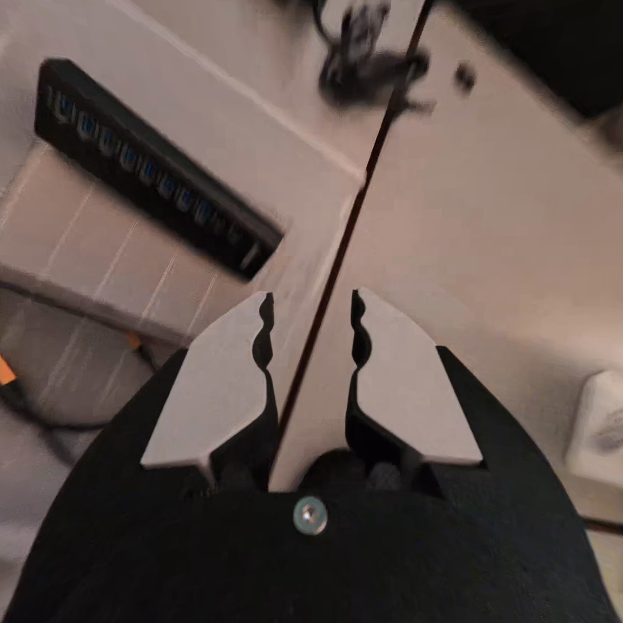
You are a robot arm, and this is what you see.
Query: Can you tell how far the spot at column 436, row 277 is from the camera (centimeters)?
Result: It's about 34.9cm away.
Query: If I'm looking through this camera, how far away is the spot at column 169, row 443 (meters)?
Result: The camera is 0.066m from the spot at column 169, row 443.
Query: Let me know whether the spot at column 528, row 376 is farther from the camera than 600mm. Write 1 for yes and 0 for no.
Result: 0
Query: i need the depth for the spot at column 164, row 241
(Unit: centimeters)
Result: About 23.4cm from the camera.
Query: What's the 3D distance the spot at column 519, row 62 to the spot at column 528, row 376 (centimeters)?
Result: 52.8cm
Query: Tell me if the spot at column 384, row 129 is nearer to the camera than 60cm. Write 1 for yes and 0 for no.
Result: 1
